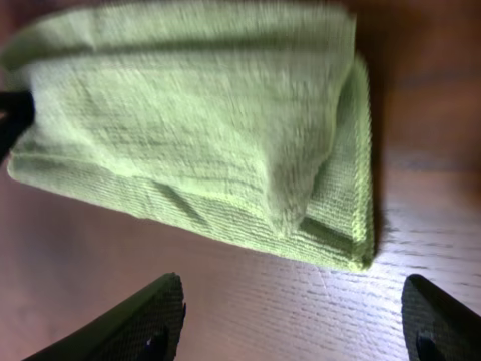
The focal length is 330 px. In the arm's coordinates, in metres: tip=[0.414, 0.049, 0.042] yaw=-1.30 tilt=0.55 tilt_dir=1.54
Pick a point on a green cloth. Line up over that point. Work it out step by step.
Green cloth: at (199, 131)
Where the gripper would land: (341, 243)
Gap right in the picture ≈ -0.066 m
Gap up in the picture ≈ 0.040 m
Picture right, in the arm's axes = (cos(yaw), sin(yaw)) = (cos(-1.30), sin(-1.30)) = (0.267, -0.964)
Picture up, in the arm's axes = (-sin(yaw), cos(yaw)) = (0.964, 0.267)
Move = gap right × picture right + gap up × picture up = -0.066 × (0.267, -0.964) + 0.040 × (0.964, 0.267) = (0.021, 0.074) m
New position = tip + move = (0.414, 0.049) + (0.021, 0.074) = (0.435, 0.123) m
Length of the move = √(0.021² + 0.074²) = 0.077 m
Lined up before moving (within 0.02 m)? 0.077 ≥ 0.02, so no
